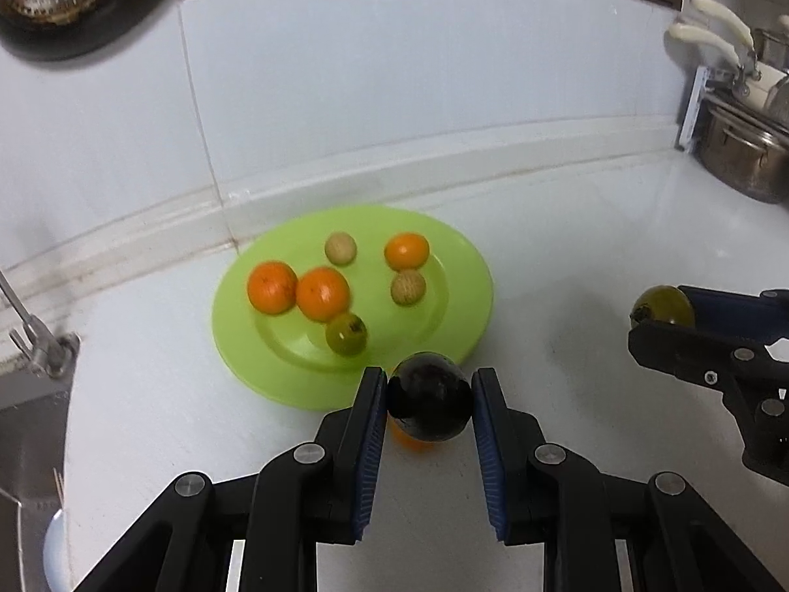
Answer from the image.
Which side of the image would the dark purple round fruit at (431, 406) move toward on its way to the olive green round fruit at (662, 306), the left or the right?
Right
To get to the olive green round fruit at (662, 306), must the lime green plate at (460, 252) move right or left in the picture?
Right
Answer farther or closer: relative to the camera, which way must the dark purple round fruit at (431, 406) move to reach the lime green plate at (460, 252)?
Farther
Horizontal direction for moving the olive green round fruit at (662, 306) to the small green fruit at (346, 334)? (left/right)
Left
